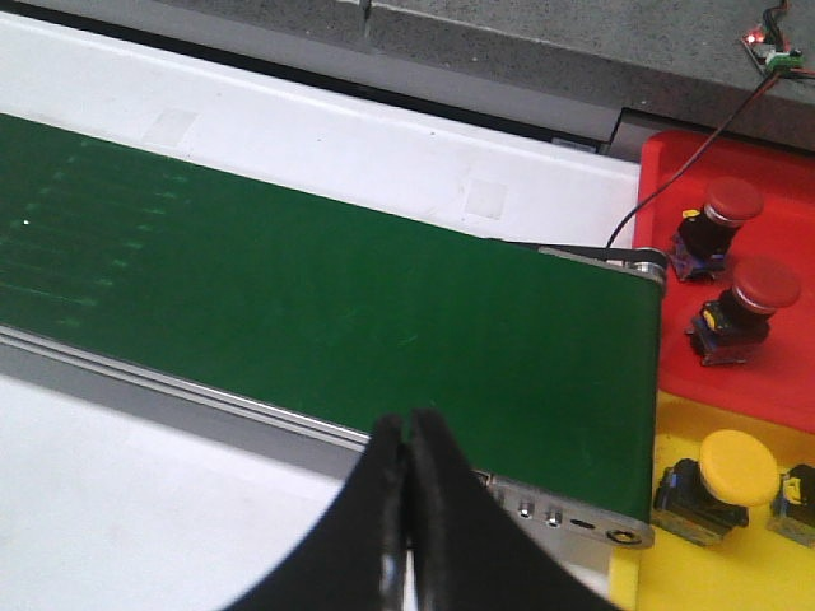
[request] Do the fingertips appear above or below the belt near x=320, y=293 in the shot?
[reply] below
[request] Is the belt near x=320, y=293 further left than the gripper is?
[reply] yes
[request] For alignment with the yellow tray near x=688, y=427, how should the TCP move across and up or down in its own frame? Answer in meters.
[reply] 0.170 m to the right / 0.143 m down
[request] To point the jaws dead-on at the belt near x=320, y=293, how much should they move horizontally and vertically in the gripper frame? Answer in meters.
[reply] 0.053 m to the left / 0.057 m down
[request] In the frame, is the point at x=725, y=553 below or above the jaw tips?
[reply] below
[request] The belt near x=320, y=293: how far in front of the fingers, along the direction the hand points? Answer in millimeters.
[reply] around 238 mm
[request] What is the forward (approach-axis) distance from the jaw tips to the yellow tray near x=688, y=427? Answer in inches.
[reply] around 9.3 in
